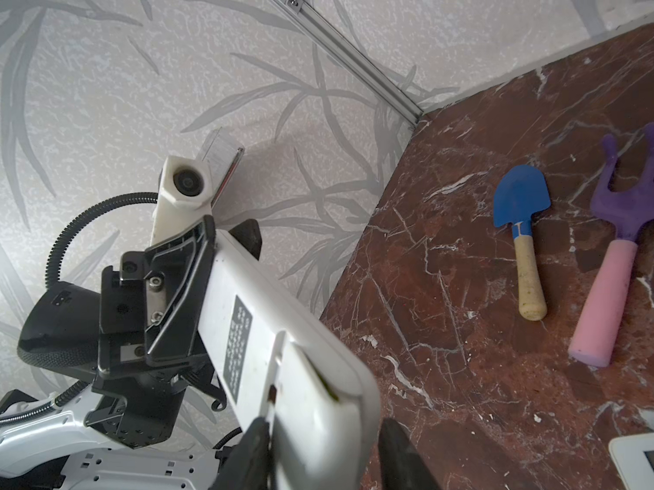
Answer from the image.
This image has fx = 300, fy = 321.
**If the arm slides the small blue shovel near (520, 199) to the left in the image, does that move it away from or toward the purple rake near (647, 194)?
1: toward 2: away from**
2

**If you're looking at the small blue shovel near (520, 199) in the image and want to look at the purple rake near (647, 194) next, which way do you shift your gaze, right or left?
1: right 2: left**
1

